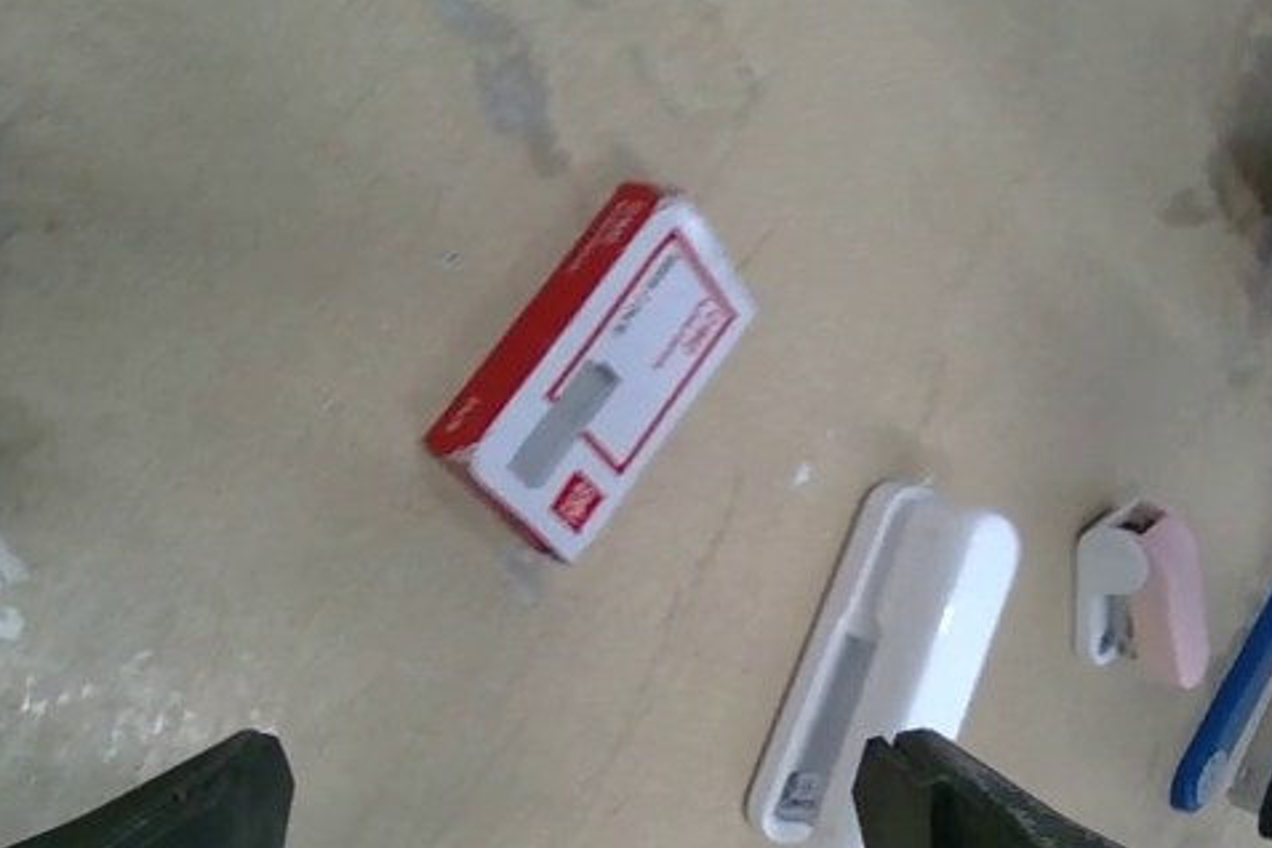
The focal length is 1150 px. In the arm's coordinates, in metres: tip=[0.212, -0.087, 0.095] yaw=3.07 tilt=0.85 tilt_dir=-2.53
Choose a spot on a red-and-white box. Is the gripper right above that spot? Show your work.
Red-and-white box: pixel (590, 377)
Where the gripper would land: (296, 577)
Gap right in the image ~ 0.056 m
Gap up in the image ~ 0.033 m
Image right, in the arm's axes = (cos(yaw), sin(yaw)) = (cos(3.07), sin(3.07)) = (-0.997, 0.072)
Image up, in the arm's axes = (-sin(yaw), cos(yaw)) = (-0.072, -0.997)
Move = gap right * image right + gap up * image up = 0.056 * (-0.997, 0.072) + 0.033 * (-0.072, -0.997) = (-0.058, -0.029) m
Goal = tip + move = (0.212, -0.087) + (-0.058, -0.029) = (0.154, -0.116) m
Distance to move = sqrt((-0.058)**2 + (-0.029)**2) = 0.065 m
Lined up (within 0.02 m)? 0.065 >= 0.02, so no
